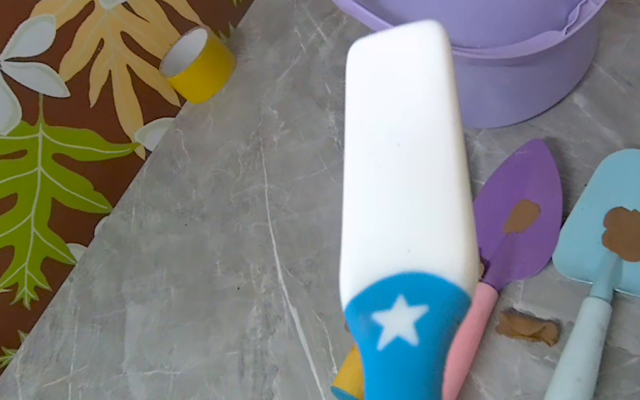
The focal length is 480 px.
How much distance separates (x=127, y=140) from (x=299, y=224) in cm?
37.5

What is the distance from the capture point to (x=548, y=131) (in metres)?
0.360

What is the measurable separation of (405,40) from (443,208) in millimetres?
59

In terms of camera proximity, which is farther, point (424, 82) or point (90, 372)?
point (90, 372)

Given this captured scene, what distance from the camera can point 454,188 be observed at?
11.6 cm

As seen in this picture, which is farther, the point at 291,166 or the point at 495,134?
the point at 291,166

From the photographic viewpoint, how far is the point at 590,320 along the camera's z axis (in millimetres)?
264

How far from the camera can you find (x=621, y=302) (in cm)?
27.2

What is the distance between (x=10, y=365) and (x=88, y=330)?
12.6 cm

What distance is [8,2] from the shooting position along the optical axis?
60.8 centimetres

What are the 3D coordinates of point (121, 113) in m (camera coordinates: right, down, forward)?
(-0.268, -0.112, 0.717)

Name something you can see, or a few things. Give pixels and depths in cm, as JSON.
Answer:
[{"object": "blue-and-white brush", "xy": [404, 161], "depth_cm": 12.4}]

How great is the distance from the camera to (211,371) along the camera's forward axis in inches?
17.26

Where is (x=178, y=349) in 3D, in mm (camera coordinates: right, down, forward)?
(-128, 132, 476)

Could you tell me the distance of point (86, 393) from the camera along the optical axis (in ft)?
1.708

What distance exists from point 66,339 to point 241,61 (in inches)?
15.18

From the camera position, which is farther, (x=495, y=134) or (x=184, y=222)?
(x=184, y=222)

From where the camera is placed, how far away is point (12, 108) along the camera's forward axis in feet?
2.063
